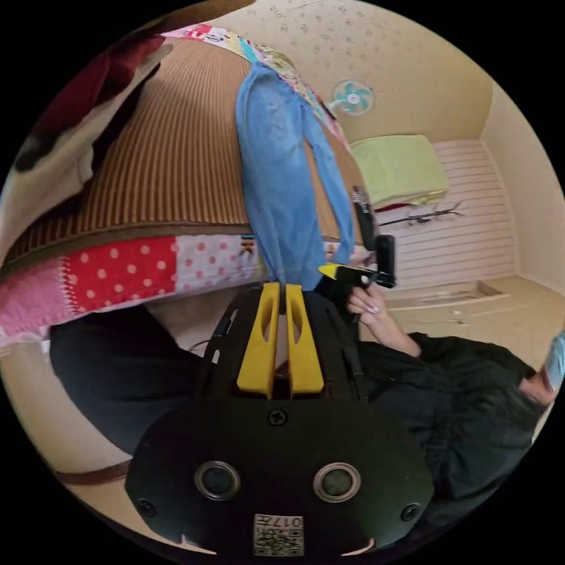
Question: I need to know: is the point at (x=195, y=315) over 160 cm from the camera? True or false?
Answer: False

Question: How far is the point at (x=244, y=222) away from the point at (x=159, y=263) in cm? Digits only.
Answer: 13.1

Question: distance camera the point at (x=411, y=288)
(Unit: cm) Digits only.
Answer: 203.0

Question: Which would the camera see as farther away: the point at (x=173, y=200) or the point at (x=244, y=222)?
Answer: point at (x=244, y=222)

Question: What's the camera depth reading for the point at (x=372, y=178) in cm? Digits only.
Answer: 163.5

Question: Need to know if the point at (x=159, y=263) is further from the camera than the point at (x=209, y=308). True or false?
Answer: False

Question: Measure how far the point at (x=372, y=178) and the point at (x=195, y=315) are from each other. (Unit: cm) Digits only.
Answer: 233.9

